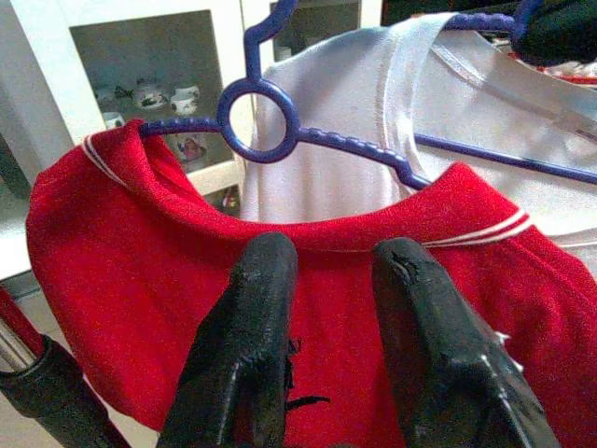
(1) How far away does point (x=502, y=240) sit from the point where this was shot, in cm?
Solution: 16.8 cm
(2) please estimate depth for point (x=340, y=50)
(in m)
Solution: 0.237 m
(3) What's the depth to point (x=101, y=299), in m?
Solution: 0.272 m
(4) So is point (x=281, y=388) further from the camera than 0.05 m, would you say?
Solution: yes
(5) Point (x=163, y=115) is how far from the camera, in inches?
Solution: 31.8 in
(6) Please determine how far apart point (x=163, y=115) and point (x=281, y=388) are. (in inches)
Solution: 32.9 in
